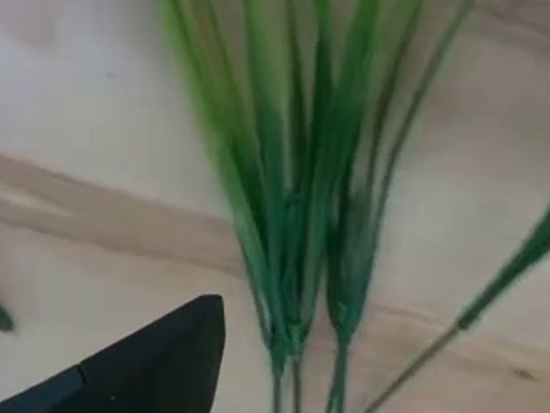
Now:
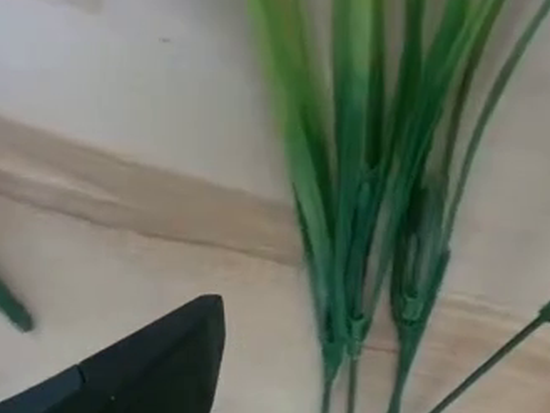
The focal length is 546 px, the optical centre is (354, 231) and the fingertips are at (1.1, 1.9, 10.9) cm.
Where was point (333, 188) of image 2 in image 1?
[264, 207]
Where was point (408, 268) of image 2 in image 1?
[340, 278]
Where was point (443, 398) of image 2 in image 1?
[381, 393]
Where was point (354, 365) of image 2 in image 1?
[297, 364]
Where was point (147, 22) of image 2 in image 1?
[95, 61]
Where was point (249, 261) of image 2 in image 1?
[201, 272]
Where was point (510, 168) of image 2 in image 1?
[428, 187]
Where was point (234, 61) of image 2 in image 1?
[172, 94]
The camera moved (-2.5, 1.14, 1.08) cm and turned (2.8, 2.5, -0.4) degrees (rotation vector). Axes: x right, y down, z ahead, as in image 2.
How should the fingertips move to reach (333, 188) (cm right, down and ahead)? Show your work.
Same point in image 1: (264, 207)
Lens distortion: small
Corrected for the turn = (264, 207) rotated by (-2.8, -2.5, 0.4) degrees = (240, 233)
Shift in x = 240 - 333 = -93 px
Pixels from centre = 240 - 354 = -114 px
Depth = (focal length · move right - pixels from centre · move ahead) / shift = (546 · (-2.5) - (-114) · 1.08) / (-93) = (-1365 - (-123.12)) / (-93) = -1241.88 / (-93) = 13.4 cm
Right of the camera = (x - centre x) · depth / focal length = (333 - 354) · 13.4 / 546 = -0.5 cm
Down from the camera = (y - centre y) · depth / focal length = (188 - 231) · 13.4 / 546 = -1.1 cm
Offset = (right, down, depth) - fingertips = (-0.5, -1.1, 13.4) - (1.1, 1.9, 10.9) = (-1.6, -3.0, 2.5) cm
If I closed now, would that point be between the fingertips? no
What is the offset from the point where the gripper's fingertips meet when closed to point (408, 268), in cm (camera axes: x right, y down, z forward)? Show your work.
Same point in image 1: (340, 278)
Lens distortion: small
Corrected for the turn = (340, 278) rotated by (-2.8, -2.5, 0.4) degrees = (316, 305)
Shift in x = 316 - 408 = -92 px
Pixels from centre = 316 - 354 = -38 px
Depth = (focal length · move right - pixels from centre · move ahead) / shift = (546 · (-2.5) - (-38) · 1.08) / (-92) = (-1365 - (-41.04)) / (-92) = -1323.96 / (-92) = 14.4 cm
Right of the camera = (x - centre x) · depth / focal length = (408 - 354) · 14.4 / 546 = 1.4 cm
Down from the camera = (y - centre y) · depth / focal length = (268 - 231) · 14.4 / 546 = 1.0 cm
Offset = (right, down, depth) - fingertips = (1.4, 1.0, 14.4) - (1.1, 1.9, 10.9) = (0.3, -0.9, 3.5) cm
If I closed now, would that point be between the fingertips? no
